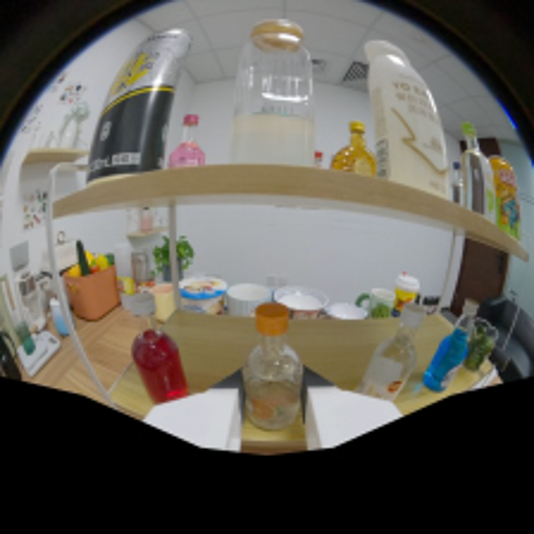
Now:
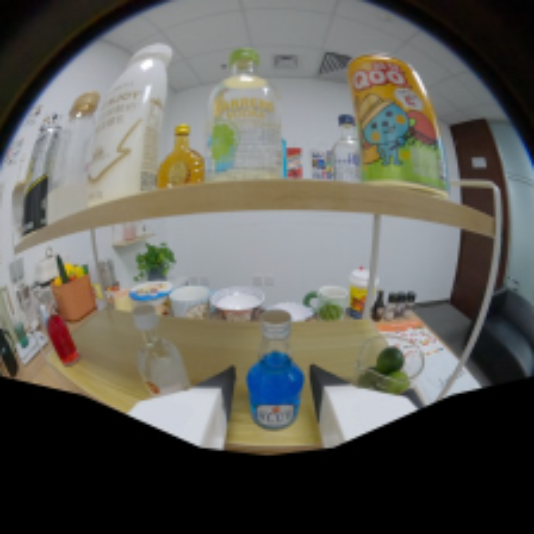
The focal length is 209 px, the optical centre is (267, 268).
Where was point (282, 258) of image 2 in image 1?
[297, 259]
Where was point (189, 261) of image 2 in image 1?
[201, 257]
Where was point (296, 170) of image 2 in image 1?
hidden
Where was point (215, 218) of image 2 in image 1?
[232, 215]
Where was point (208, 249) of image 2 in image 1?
[222, 246]
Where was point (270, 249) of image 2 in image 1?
[285, 249]
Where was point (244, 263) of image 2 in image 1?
[258, 262]
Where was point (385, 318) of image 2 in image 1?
hidden
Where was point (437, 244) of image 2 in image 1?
[441, 253]
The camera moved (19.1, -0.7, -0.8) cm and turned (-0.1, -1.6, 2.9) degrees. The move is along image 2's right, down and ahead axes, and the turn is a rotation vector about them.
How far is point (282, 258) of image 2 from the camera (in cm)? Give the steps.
In image 1: (297, 259)
Lens distortion: small
With the camera's turn undone = (297, 259) rotated by (0.1, 1.6, -2.9) degrees = (302, 257)
Parallax in x = 302 − 282 = 20 px
Pixels from centre = 302 − 267 = 35 px
Depth = (focal length × move right − pixels from centre × move ahead) / parallax = (209 × 19.1 − 35 × (-0.8)) / 20 = (3991.9 − (-28)) / 20 = 4019.9 / 20 = 201.0 cm
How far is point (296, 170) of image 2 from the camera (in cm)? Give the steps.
In image 1: hidden, so can't triangulate
Depth ≈ 174.2 cm
